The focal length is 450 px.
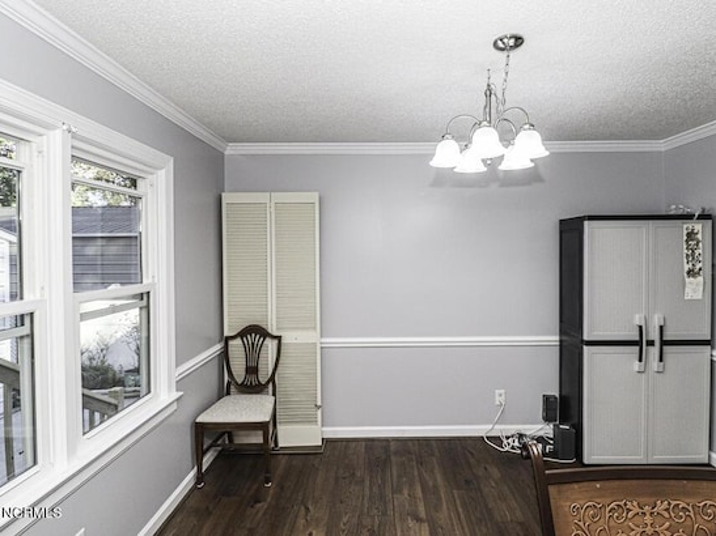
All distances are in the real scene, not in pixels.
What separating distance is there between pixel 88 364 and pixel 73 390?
0.83 feet

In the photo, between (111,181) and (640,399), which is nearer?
(111,181)

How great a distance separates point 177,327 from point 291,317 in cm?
98

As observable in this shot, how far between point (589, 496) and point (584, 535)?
0.11 meters

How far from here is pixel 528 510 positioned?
276cm

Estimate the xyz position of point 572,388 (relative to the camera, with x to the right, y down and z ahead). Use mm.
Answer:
(1714, 966, 3504)

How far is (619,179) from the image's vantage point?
3824mm

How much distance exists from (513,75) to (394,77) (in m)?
0.63

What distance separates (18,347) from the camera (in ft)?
5.86

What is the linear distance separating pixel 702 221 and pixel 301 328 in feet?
10.3

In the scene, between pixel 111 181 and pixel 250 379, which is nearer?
pixel 111 181

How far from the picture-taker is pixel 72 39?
75.3 inches

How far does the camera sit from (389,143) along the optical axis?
3.79m

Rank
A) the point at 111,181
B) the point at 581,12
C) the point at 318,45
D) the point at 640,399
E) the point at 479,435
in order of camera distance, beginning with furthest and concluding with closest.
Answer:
the point at 479,435
the point at 640,399
the point at 111,181
the point at 318,45
the point at 581,12

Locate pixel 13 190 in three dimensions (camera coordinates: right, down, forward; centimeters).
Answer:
(-133, -30, 177)

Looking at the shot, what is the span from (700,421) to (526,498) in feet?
5.01

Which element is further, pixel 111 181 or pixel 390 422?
pixel 390 422

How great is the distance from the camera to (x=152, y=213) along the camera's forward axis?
2.77 metres

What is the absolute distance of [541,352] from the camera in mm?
3859

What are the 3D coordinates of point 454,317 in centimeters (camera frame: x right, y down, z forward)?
(85, 43, 388)

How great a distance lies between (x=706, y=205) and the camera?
10.9 feet

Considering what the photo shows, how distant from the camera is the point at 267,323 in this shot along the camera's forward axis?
3.71m

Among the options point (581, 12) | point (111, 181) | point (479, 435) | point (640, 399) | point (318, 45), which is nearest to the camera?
point (581, 12)
